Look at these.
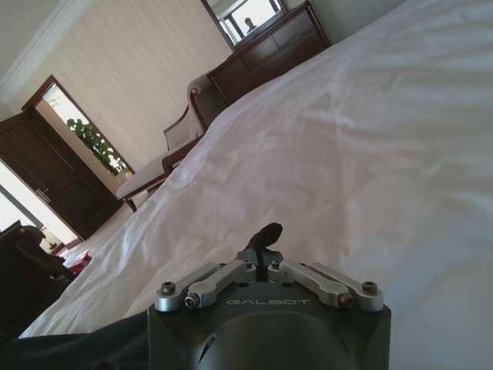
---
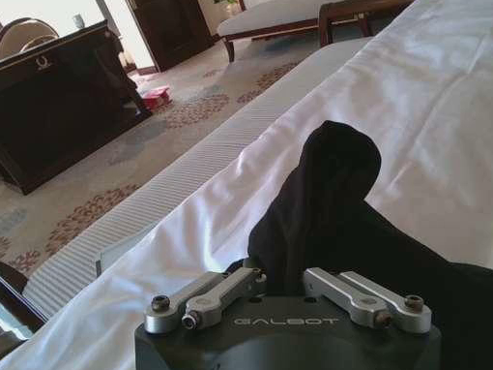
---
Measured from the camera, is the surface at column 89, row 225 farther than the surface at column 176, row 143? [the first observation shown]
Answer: Yes.
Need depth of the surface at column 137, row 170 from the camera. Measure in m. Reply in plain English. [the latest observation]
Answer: It's about 2.3m away.
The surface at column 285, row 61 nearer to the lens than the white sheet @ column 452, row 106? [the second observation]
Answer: No.
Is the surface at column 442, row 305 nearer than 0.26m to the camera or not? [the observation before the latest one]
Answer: Yes.
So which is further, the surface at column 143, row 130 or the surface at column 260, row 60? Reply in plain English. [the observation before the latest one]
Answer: It would be the surface at column 143, row 130.
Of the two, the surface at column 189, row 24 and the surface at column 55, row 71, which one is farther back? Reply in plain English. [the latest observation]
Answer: The surface at column 189, row 24, it's more distant.
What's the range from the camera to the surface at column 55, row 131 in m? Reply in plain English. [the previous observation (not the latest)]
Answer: I'd estimate 4.7m.
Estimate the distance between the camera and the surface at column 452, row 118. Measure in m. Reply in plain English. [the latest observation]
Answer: Maybe 0.4m.
